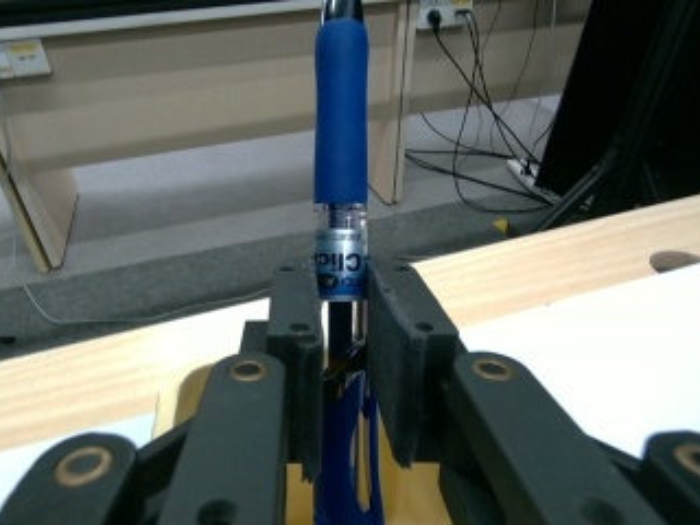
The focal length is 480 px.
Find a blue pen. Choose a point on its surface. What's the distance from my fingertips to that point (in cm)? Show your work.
Where the fingertips would meet: at (341, 294), depth ~ 11.4 cm
Blue pen: at (342, 42), depth ~ 9.2 cm
Ahead = object depth - fingertip depth = 9.2 - 11.4 = -2.2 cm
Right of the fingertips ~ -0.2 cm
Down from the fingertips ~ -5.0 cm
Distance = sqrt(ahead**2 + right**2 + down**2) = sqrt((-2.2)**2 + (-0.2)**2 + (-5.0)**2) = 5.5 cm
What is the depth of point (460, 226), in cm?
162.7
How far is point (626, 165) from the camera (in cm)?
123.0
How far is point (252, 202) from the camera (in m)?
1.915
